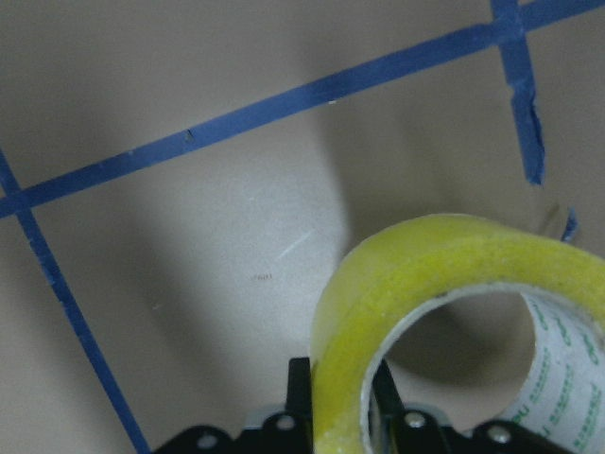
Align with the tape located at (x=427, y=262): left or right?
Right
